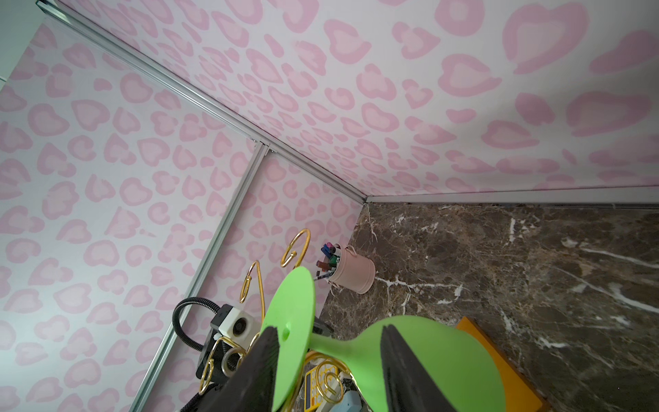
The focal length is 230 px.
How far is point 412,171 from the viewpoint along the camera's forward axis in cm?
52.8

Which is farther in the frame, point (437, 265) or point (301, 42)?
point (437, 265)

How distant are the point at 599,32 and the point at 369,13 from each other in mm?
197

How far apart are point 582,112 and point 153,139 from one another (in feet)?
2.777

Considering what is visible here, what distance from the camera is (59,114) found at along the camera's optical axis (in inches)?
22.07

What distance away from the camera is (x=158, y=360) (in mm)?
633

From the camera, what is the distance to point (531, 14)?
0.193m

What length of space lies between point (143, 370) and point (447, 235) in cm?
86.3

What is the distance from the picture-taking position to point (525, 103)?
0.263m

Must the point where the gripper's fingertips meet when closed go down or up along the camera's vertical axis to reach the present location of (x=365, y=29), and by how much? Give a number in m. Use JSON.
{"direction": "up", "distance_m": 0.247}

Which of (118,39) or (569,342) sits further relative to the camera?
(118,39)

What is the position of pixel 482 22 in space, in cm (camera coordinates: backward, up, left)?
(-21.4, 16.0, -14.4)

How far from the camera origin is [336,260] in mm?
598

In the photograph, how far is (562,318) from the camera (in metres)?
0.285

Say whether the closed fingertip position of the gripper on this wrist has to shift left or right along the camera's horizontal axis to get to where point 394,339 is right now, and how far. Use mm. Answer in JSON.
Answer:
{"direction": "right", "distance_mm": 24}

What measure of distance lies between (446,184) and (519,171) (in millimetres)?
153

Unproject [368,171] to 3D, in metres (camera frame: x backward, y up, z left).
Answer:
(-0.641, 0.092, -0.116)

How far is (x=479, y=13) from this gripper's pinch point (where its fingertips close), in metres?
0.278

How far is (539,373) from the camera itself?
0.925 feet

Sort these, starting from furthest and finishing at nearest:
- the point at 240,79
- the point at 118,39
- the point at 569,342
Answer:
the point at 118,39 → the point at 240,79 → the point at 569,342

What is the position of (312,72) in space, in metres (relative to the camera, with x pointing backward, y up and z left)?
(-0.386, 0.209, 0.025)

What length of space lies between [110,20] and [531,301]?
94.8 centimetres

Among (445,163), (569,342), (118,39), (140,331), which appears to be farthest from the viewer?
(140,331)

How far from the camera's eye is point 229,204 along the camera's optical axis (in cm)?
69.3

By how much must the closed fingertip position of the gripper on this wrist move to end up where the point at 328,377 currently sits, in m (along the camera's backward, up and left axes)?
(-0.486, -0.351, -0.004)

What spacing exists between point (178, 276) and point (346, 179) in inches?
22.92

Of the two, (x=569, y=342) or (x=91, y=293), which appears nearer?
(x=569, y=342)
